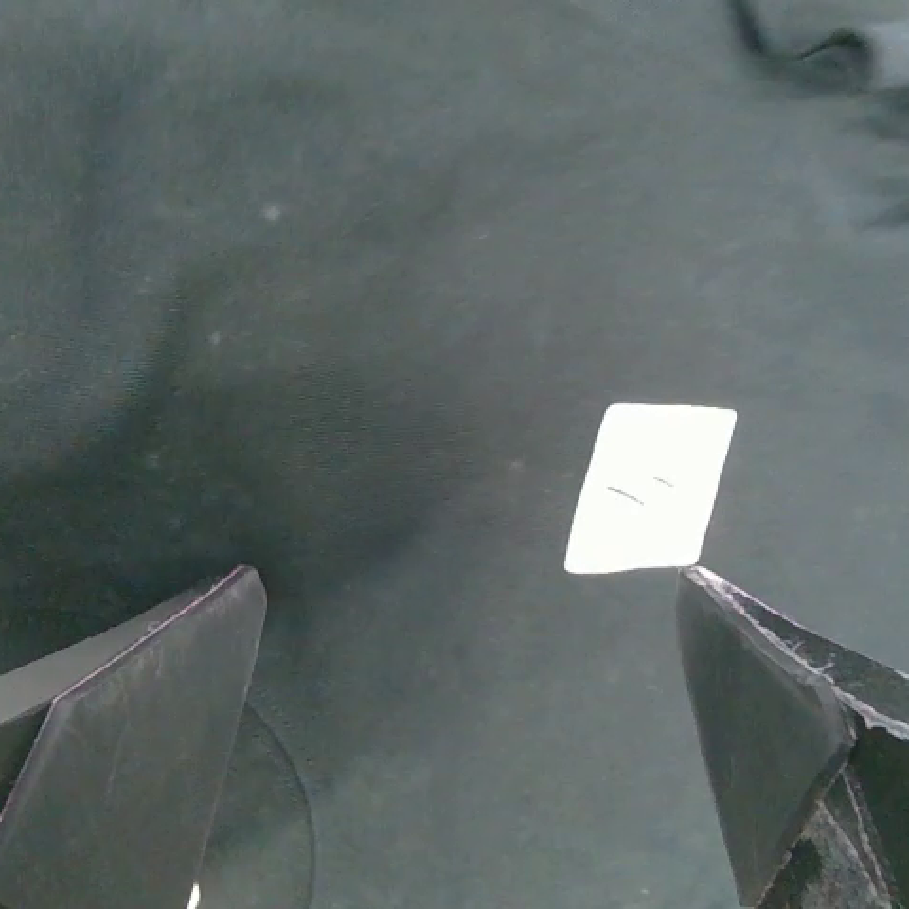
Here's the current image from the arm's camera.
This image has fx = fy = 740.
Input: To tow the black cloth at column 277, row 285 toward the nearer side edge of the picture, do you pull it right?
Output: No
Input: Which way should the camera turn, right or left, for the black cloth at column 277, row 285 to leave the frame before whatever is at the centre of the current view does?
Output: Right
